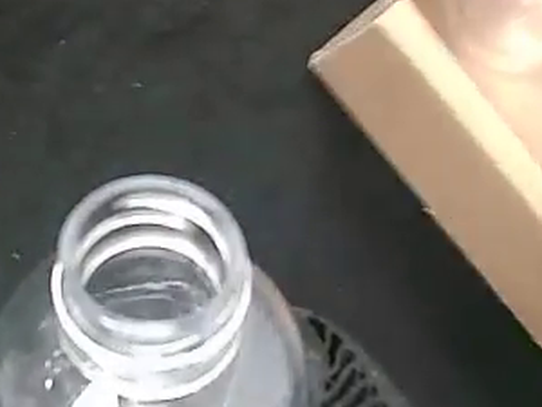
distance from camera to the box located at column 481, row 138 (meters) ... 0.167
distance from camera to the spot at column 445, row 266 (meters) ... 0.229
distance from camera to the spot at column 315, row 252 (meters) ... 0.220
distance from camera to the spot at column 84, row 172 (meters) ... 0.206
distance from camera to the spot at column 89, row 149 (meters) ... 0.206
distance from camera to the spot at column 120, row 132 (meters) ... 0.208
